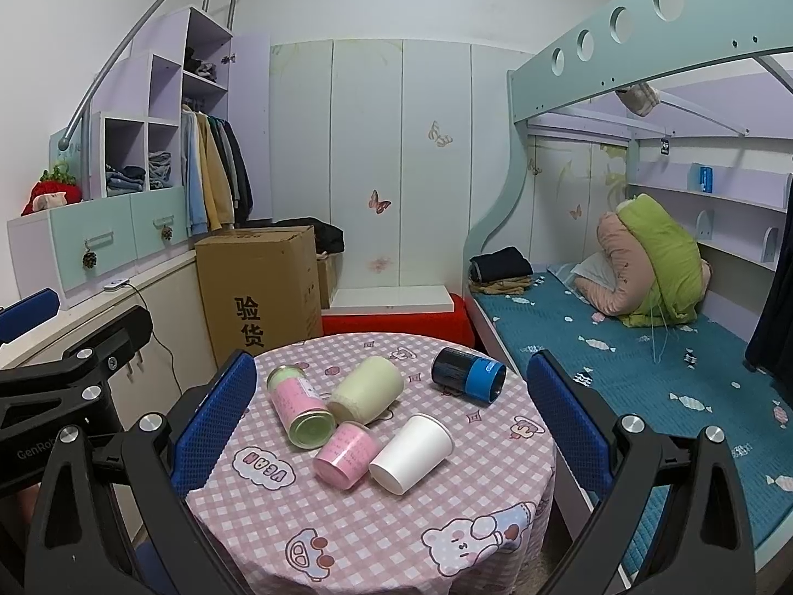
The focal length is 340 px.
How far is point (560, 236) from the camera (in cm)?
192.9
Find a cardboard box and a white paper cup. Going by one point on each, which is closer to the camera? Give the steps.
Cardboard box: pixel (327, 263), depth ~ 168.5 cm
White paper cup: pixel (421, 444), depth ~ 34.4 cm
Comparison: 34.4 < 168.5
Answer: white paper cup
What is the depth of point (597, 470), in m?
0.062
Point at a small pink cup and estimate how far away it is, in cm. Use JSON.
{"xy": [342, 461], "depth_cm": 32.6}
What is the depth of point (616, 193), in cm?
185.1
